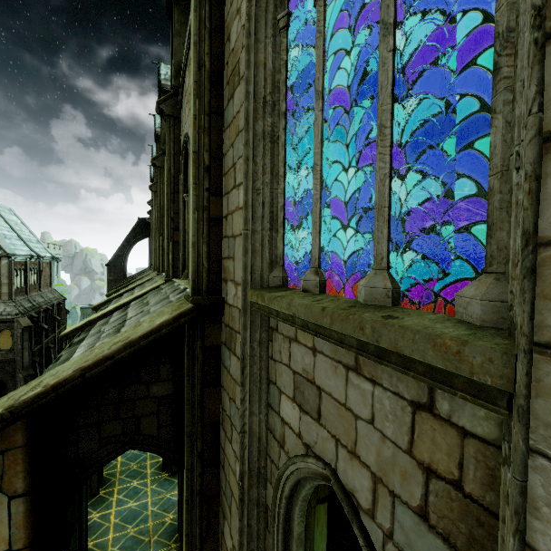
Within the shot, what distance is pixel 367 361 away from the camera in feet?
7.39

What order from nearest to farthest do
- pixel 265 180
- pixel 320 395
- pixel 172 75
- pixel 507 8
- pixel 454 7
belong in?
pixel 507 8 < pixel 320 395 < pixel 265 180 < pixel 454 7 < pixel 172 75

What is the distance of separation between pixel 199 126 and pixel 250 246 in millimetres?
2458

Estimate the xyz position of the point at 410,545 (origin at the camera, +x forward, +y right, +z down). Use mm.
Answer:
(1902, 875, 1742)

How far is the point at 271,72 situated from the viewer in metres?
3.81

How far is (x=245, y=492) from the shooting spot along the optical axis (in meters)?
4.09

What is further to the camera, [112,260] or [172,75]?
[112,260]

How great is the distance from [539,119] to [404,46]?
17.6 m

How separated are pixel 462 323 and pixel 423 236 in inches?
802

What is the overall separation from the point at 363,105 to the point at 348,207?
2269 centimetres

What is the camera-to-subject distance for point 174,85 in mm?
9686

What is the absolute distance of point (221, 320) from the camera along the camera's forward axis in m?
5.03

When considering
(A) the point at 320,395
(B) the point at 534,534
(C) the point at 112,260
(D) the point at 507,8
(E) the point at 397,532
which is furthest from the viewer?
(C) the point at 112,260

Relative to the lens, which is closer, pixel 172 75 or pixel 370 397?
pixel 370 397

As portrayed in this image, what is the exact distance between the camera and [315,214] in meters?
3.04

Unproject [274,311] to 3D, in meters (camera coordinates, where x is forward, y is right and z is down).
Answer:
(3.26, -0.02, 0.40)

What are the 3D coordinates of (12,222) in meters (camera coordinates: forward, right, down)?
(31.91, -29.51, -5.94)

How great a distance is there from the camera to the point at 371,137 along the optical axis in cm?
1977

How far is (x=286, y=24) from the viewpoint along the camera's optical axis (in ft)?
11.9

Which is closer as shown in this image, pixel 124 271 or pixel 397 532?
pixel 397 532

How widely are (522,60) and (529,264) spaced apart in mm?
961

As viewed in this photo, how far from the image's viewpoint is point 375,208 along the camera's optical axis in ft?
7.47

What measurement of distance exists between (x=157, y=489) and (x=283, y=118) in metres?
11.7
